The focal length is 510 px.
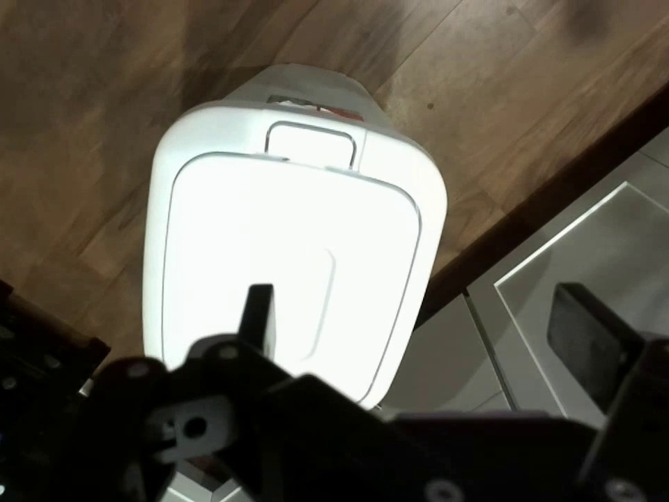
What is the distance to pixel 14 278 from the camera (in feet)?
3.990

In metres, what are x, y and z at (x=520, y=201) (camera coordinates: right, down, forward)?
(0.403, -0.106, 1.121)

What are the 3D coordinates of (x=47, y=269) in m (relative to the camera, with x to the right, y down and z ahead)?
(-0.688, 0.044, 1.205)

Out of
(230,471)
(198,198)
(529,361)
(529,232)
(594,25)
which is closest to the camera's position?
(230,471)

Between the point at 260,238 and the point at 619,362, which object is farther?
the point at 260,238

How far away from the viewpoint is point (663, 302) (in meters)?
0.692

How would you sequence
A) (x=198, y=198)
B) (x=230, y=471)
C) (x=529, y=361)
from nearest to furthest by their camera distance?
(x=230, y=471) → (x=198, y=198) → (x=529, y=361)

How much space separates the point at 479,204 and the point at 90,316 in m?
0.976

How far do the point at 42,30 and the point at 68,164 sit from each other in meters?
0.266

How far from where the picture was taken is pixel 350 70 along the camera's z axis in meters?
1.010

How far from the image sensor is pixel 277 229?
20.32 inches

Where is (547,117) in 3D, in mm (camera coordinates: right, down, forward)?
(428, -269, 1043)

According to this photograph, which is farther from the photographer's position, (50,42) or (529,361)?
(50,42)

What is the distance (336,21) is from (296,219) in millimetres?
614

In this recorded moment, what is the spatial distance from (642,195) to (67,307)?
1256 millimetres

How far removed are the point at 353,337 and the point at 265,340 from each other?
43.8cm

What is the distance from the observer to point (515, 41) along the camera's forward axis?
0.984 metres

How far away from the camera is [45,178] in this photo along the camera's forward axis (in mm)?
1106

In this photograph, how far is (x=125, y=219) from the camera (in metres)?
1.150

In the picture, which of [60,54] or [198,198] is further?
[60,54]

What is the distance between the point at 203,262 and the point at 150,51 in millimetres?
650

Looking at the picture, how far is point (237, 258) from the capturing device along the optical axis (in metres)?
0.531

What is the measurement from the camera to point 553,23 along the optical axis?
3.184ft
